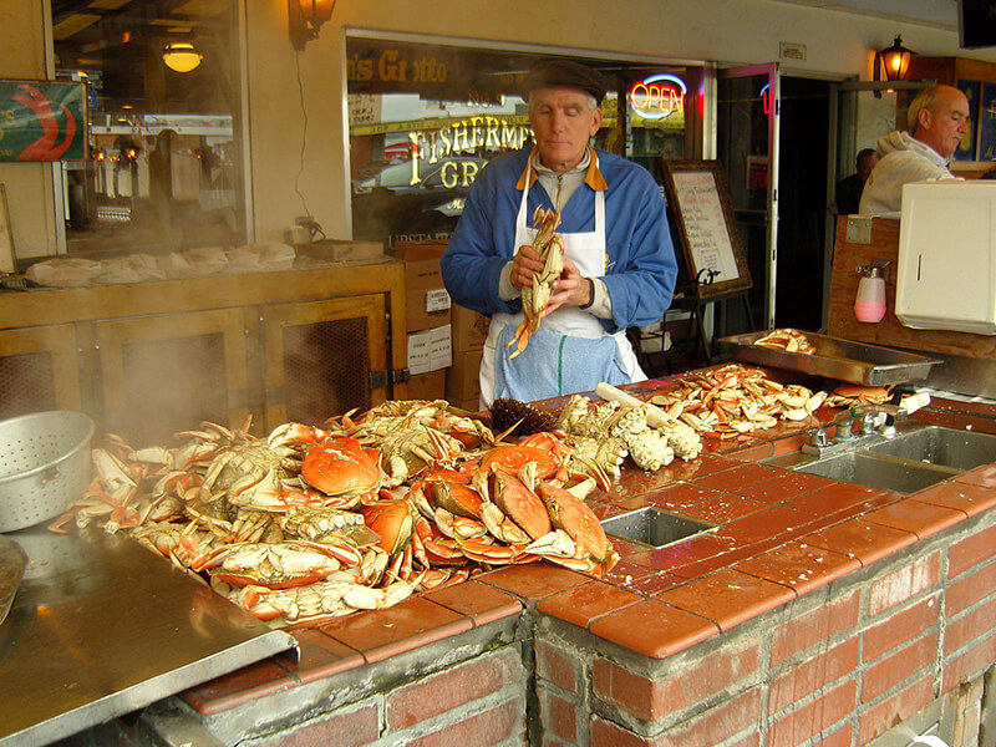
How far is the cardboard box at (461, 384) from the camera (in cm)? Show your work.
Edge pixels: (464, 352), (461, 408)
Real size: about 37.1 cm
Size in the image = sqrt((464 - 461)^2 + (408 - 352)^2) = 56 px
Focal length: about 950 px
Depth = focal length * real size / size in the image = 950 * 37.1 / 56 = 629.4 cm
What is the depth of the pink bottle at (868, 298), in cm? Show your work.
Edge pixels: (870, 265), (870, 323)
Real size: about 23.4 cm
Size in the image = 323 - 265 = 58 px
Depth = focal length * real size / size in the image = 950 * 23.4 / 58 = 383.3 cm
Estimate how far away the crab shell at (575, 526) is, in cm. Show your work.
Edge pixels: (537, 485), (609, 552)
Real size: about 20.7 cm
Size in the image = sqrt((609 - 537)^2 + (552 - 485)^2) = 98 px
Depth = focal length * real size / size in the image = 950 * 20.7 / 98 = 200.7 cm
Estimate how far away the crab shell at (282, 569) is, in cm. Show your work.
Edge pixels: (204, 564), (360, 563)
Real size: about 28.8 cm
Size in the image = sqrt((360 - 204)^2 + (564 - 563)^2) = 156 px
Depth = focal length * real size / size in the image = 950 * 28.8 / 156 = 175.4 cm
